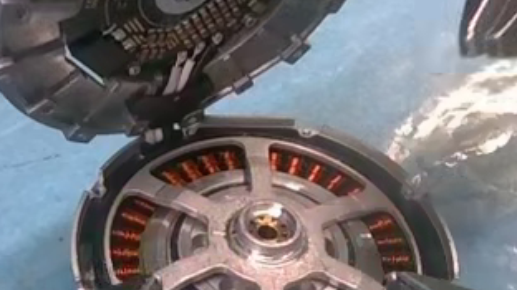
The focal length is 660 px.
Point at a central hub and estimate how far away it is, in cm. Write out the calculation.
Pixel: (265, 227)
Opposite edges: (231, 232), (302, 232)
Apparent size = 302 - 231 = 71 px
Physical size: about 1.9 cm
Distance from the camera = focal length * physical size / apparent size = 660 * 1.9 / 71 = 17.7 cm
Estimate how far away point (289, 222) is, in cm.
17.4
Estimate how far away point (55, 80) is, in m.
0.141
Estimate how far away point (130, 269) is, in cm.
16.7
